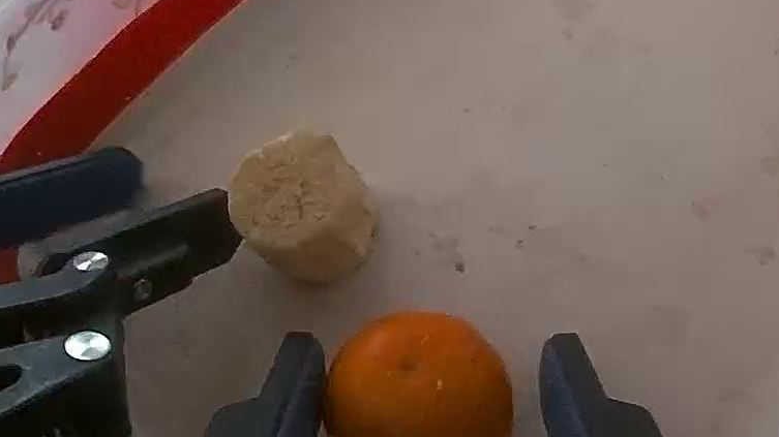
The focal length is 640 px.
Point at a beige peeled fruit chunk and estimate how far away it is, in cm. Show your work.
Location: (300, 206)
Endpoints: (252, 248), (356, 173)
Apparent size = sqrt((356 - 252)^2 + (248 - 173)^2) = 128 px
Actual size: about 2.6 cm
Distance from the camera = focal length * actual size / apparent size = 640 * 2.6 / 128 = 13.0 cm
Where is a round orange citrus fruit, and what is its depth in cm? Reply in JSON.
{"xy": [415, 392], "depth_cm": 10.3}
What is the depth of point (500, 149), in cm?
15.9
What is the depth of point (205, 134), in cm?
17.6
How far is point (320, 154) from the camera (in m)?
0.13
